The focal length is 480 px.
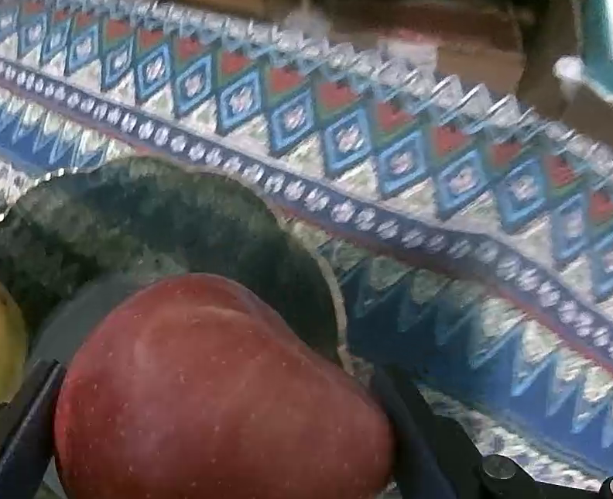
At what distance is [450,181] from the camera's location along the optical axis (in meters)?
0.254

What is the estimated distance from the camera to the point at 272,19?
0.767m

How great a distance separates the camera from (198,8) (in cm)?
80.1

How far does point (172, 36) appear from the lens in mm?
303

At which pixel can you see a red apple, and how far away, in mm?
[223, 433], 75 mm

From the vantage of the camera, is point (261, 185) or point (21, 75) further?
point (21, 75)

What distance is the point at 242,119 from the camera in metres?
0.288

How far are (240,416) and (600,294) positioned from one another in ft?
0.737

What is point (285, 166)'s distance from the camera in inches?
10.92

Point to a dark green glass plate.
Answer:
(120,208)

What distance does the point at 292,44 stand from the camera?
291 millimetres

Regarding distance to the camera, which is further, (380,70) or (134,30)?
(134,30)

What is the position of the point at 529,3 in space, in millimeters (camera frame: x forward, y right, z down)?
(569, 337, -342)

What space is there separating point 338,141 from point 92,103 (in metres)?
0.182

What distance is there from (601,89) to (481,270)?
0.815 feet

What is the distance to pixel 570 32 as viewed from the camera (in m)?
0.373

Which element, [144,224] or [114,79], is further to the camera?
[114,79]

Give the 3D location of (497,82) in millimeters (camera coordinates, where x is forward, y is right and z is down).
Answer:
(571, 260, -214)

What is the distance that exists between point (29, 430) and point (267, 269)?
0.156 metres
